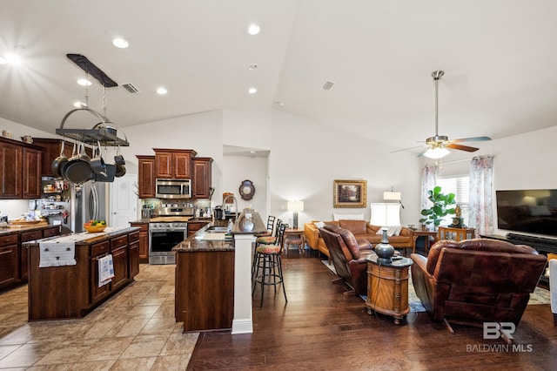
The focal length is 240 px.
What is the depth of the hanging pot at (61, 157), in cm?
249.0
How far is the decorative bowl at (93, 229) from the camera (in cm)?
333.6
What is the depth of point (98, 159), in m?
2.568
